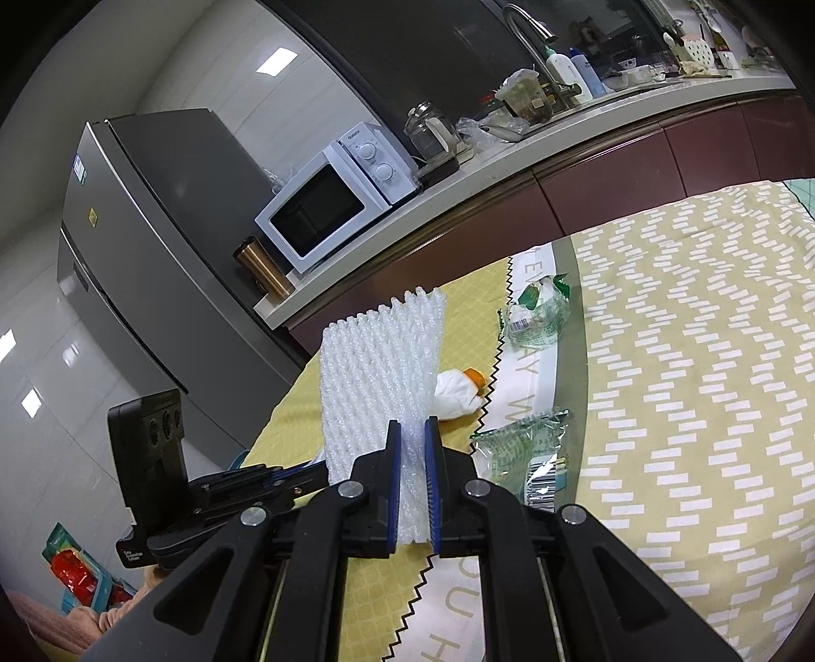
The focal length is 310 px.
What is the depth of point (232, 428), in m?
1.027
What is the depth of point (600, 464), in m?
0.128
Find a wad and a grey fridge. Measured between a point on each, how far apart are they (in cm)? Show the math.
Wad: at (454, 392), depth ≈ 20.7 cm
Grey fridge: at (153, 255), depth ≈ 60.6 cm
Offset in the image plane ≈ 78.2 cm
Depth offset = 60.6 − 20.7 = 39.9 cm
Distance = √(offset in the image plane² + depth offset²) = √(78.2² + 39.9²) = 87.8 cm
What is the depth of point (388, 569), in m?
0.154
